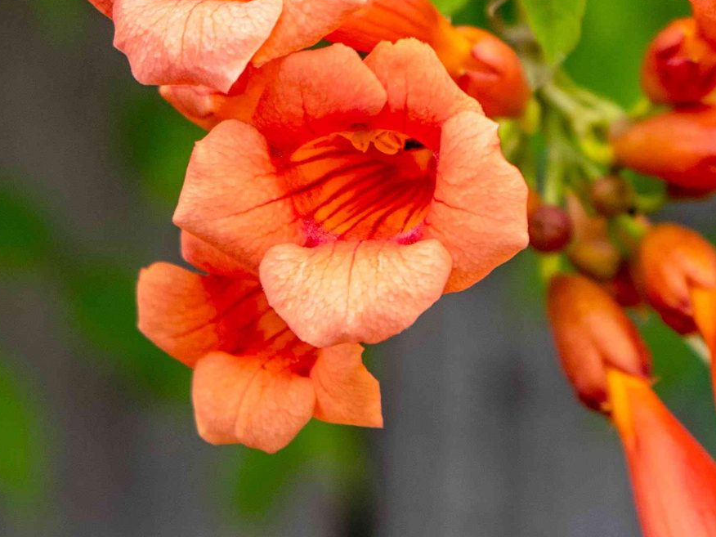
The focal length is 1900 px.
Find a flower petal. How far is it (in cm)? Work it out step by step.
Position in the image: (353, 286)
Edge pixels: (265, 293), (445, 280)
Span in the image = sqrt((445 - 265)^2 + (293 - 280)^2) = 180 px
Real span ≈ 2.2 cm
Distance = focal length * real span / span in the image = 1900 * 2.2 / 180 = 23.2 cm
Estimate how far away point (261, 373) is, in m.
0.250
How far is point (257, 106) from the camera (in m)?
0.238
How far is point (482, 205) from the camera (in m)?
0.230
